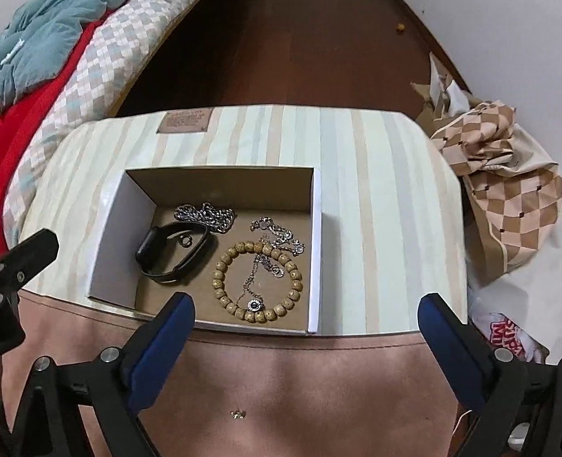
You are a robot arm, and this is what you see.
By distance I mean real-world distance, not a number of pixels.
Q1. Distance of the spot at 114,232 relative to the spot at 293,15? Say it as you would aloud.
A1. One hundred sixty-five centimetres.

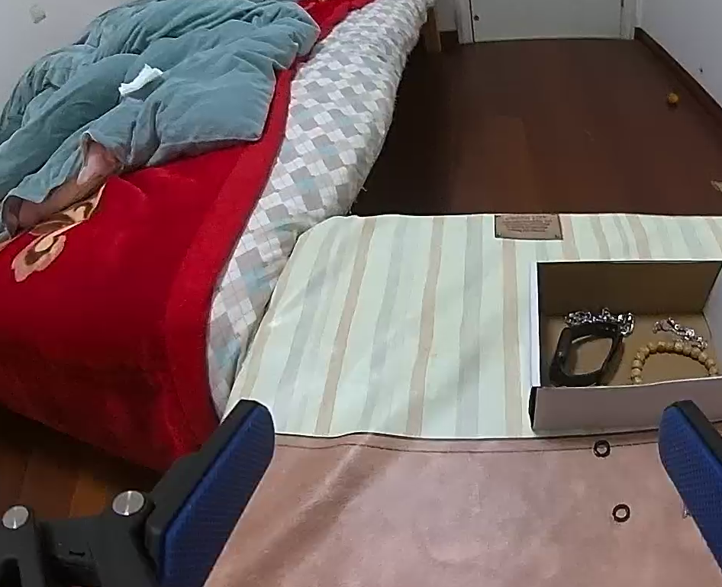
Q2. Distance of the spot at 490,107 relative to the spot at 594,339? Say it as you would aloud.
A2. One hundred forty-five centimetres.

